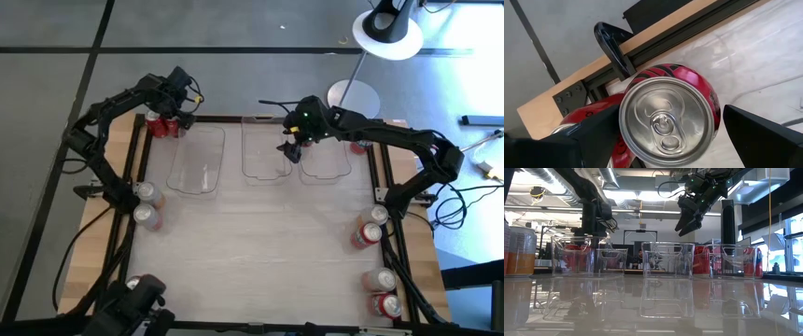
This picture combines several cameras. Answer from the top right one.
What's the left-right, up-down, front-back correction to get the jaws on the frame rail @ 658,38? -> Left by 0.2 in, then up by 1.8 in, then forward by 3.9 in.
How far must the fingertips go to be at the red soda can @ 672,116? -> 0.8 in.
